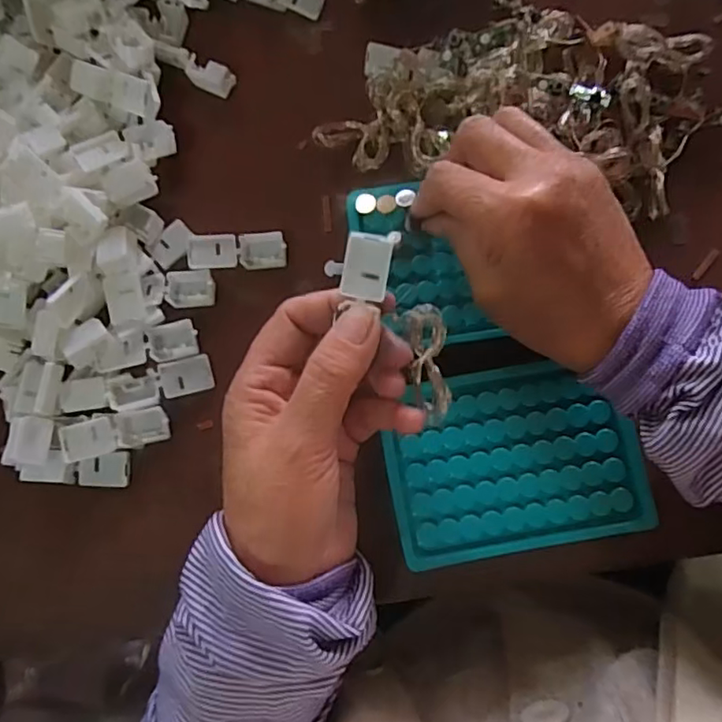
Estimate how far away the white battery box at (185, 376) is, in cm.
33.0
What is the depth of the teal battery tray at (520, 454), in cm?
31.5
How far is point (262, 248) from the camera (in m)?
0.338
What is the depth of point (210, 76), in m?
0.349
